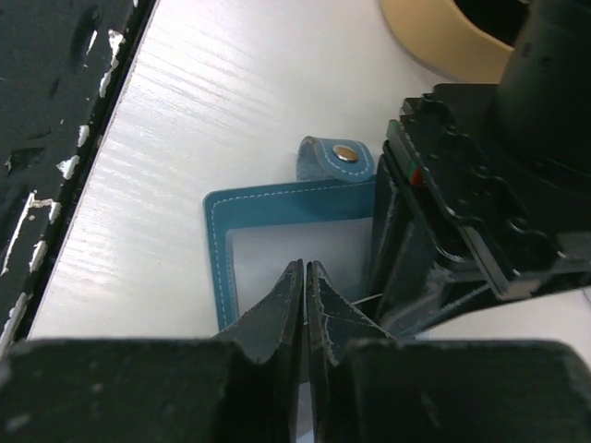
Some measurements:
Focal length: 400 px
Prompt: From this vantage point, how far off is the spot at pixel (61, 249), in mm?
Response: roughly 148 millimetres

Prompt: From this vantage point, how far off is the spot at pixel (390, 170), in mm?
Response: roughly 139 millimetres

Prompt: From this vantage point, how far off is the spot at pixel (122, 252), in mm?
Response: roughly 155 millimetres

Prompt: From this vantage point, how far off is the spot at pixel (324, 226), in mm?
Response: roughly 180 millimetres

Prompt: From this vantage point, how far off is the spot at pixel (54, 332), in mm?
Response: roughly 149 millimetres

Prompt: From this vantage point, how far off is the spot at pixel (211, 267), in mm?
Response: roughly 166 millimetres

